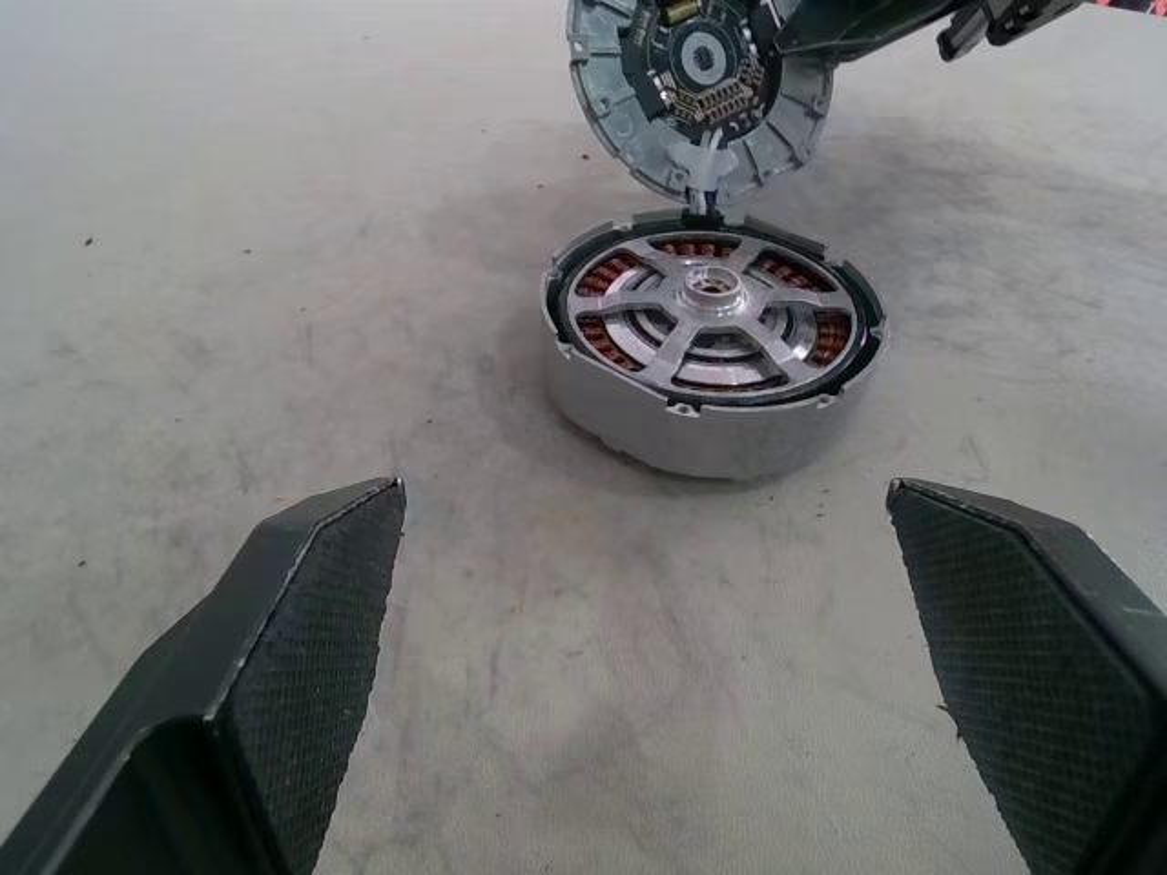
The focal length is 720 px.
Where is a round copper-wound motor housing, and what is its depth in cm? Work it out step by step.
Location: (712, 350)
Opposite edges: (550, 330), (871, 362)
Size in the image = √((871 - 550)² + (362 - 330)²) = 323 px
True size ≈ 8.7 cm
Depth = focal length × true size / size in the image = 720 × 8.7 / 323 = 19.4 cm
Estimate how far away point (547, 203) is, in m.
0.297
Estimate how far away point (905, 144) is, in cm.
35.3
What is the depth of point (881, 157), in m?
0.341
